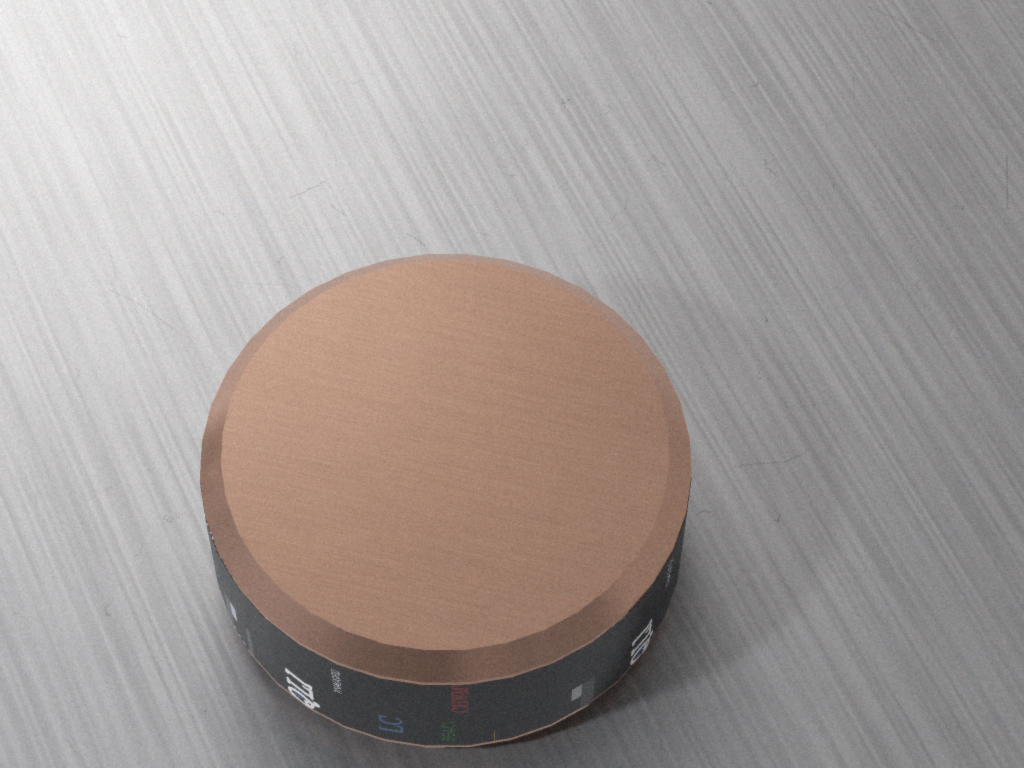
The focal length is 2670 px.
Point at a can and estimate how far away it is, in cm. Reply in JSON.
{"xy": [446, 498], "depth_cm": 45.3}
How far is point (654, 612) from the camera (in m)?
0.463
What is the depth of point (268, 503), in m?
0.452
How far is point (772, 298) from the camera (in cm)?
51.6
